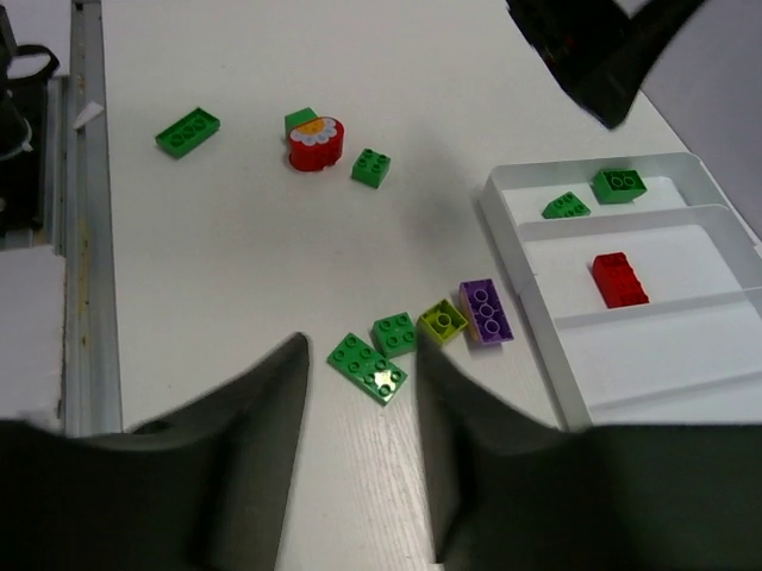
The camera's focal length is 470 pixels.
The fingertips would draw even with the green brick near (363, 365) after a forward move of 0.121 m.
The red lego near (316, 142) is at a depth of 0.486 m.
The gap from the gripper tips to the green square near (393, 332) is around 0.258 m.
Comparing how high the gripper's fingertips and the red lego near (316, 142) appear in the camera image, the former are lower.
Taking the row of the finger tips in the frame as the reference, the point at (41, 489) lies below it.
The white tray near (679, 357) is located 0.425 m from the end effector's fingertips.
